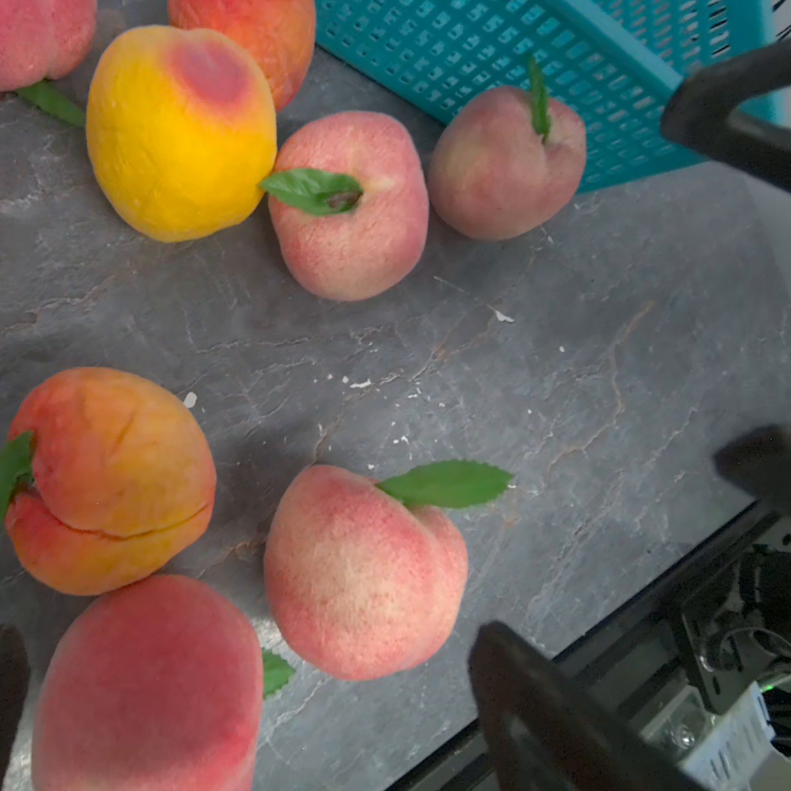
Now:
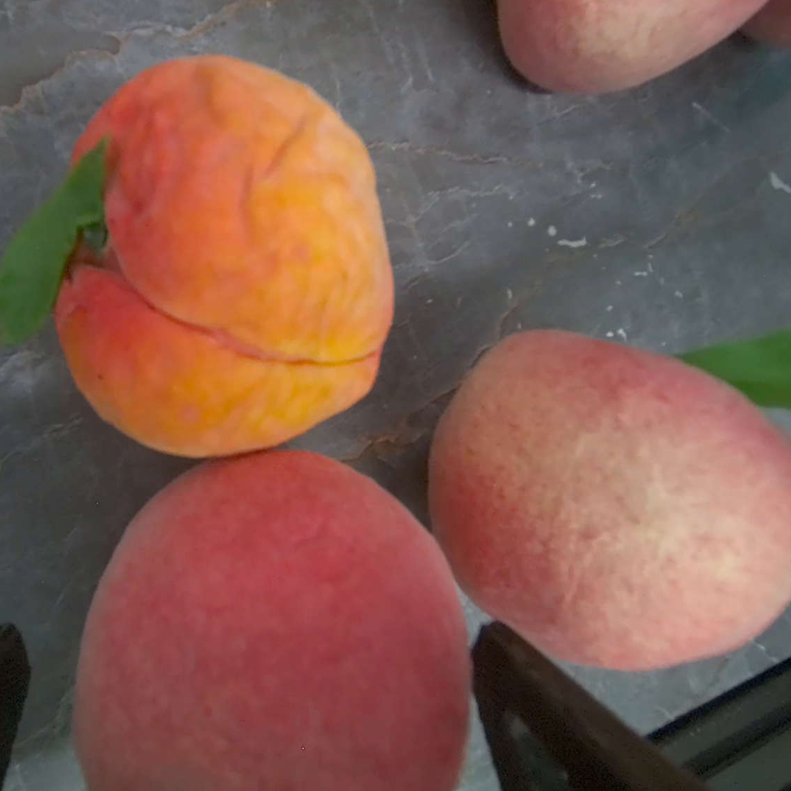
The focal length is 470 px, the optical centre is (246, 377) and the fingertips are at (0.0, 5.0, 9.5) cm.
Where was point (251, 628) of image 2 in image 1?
[122, 689]
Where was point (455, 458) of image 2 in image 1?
[269, 559]
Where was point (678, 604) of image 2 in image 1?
[372, 634]
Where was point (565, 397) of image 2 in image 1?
[311, 520]
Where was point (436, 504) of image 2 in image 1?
[267, 588]
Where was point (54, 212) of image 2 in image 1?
[2, 462]
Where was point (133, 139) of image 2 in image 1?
[44, 431]
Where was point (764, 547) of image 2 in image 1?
[406, 594]
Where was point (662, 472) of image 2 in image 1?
[351, 562]
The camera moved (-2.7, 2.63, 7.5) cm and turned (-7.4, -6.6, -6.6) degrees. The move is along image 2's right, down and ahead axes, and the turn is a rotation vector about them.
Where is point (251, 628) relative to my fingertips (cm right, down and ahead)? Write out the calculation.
In image 1: (122, 689)
Lens distortion: small
Without the rotation = (122, 689) rotated by (7.4, 6.6, 6.6) degrees = (157, 590)
Disparity in x = 157 - 251 = -94 px
Pixels from centre = 157 - 246 = -89 px
Depth = (focal length · move right - pixels from centre · move ahead) / disparity = (470 · (-2.7) - (-89) · 7.5) / (-94) = (-1269 - (-667.5)) / (-94) = -601.5 / (-94) = 6.4 cm
Right of the camera ≈ 0.1 cm
Down from the camera ≈ 3.2 cm
Offset = (right, down, depth) - fingertips = (0.1, 3.2, 6.4) - (0.0, 5.0, 9.5) = (0.1, -1.8, -3.1) cm
Would closing now pinch that exact spot? no
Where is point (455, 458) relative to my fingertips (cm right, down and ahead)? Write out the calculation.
In image 1: (269, 559)
Lens distortion: small
Without the rotation = (269, 559) rotated by (7.4, 6.6, 6.6) degrees = (305, 498)
Disparity in x = 305 - 455 = -150 px
Pixels from centre = 305 - 246 = 59 px
Depth = (focal length · move right - pixels from centre · move ahead) / disparity = (470 · (-2.7) - 59 · 7.5) / (-150) = (-1269 - 442.5) / (-150) = -1711.5 / (-150) = 11.4 cm
Right of the camera ≈ 5.1 cm
Down from the camera ≈ 1.8 cm
Offset = (right, down, depth) - fingertips = (5.1, 1.8, 11.4) - (0.0, 5.0, 9.5) = (5.1, -3.2, 1.9) cm
Would closing now pinch that exact spot? no
